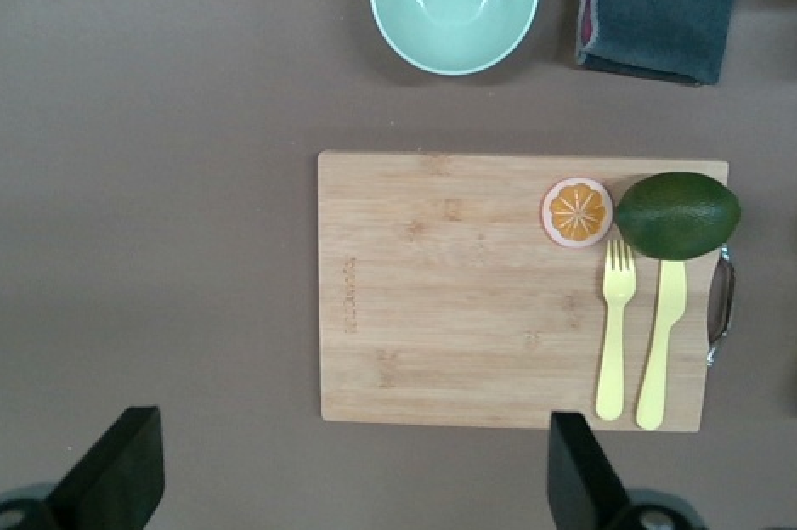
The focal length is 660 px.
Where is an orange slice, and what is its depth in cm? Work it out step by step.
Location: (576, 209)
Opposite edges: (576, 177), (576, 247)
Apparent size = 247 - 177 = 70 px
Real size ≈ 5.8 cm
Depth = focal length * real size / apparent size = 660 * 5.8 / 70 = 54.7 cm
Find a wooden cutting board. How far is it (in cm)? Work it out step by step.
Location: (459, 320)
Opposite edges: (517, 427), (522, 157)
Apparent size = sqrt((522 - 517)^2 + (427 - 157)^2) = 270 px
Real size ≈ 24.1 cm
Depth = focal length * real size / apparent size = 660 * 24.1 / 270 = 58.9 cm
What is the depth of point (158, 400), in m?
0.602
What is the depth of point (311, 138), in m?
0.551
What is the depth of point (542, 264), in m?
0.548
